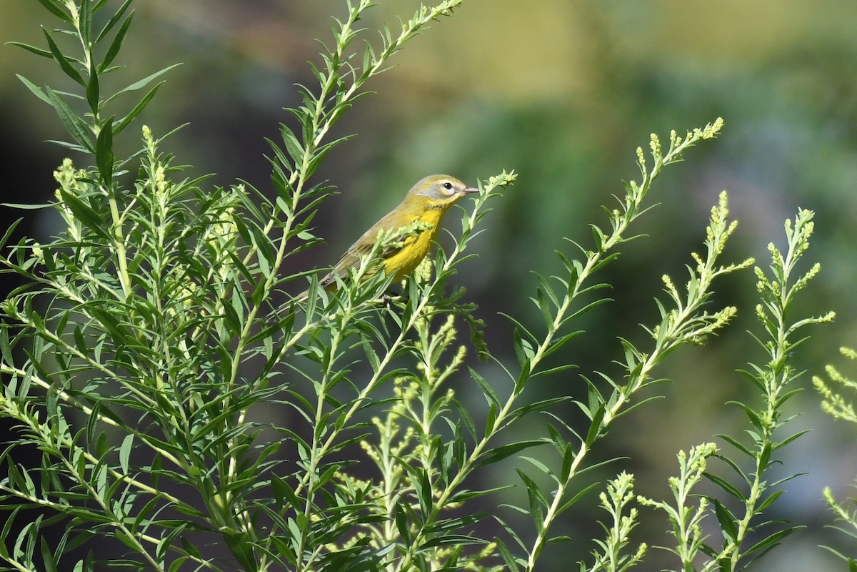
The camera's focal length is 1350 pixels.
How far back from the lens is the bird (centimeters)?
approximately 63.9 cm
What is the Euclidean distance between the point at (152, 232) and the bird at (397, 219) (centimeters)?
approximately 30.4 cm
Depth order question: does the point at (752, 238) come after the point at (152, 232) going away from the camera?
yes
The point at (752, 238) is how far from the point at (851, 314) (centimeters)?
approximately 7.1 cm
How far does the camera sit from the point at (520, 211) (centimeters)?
approximately 74.7 cm
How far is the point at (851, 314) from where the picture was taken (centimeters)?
approximately 70.3 cm
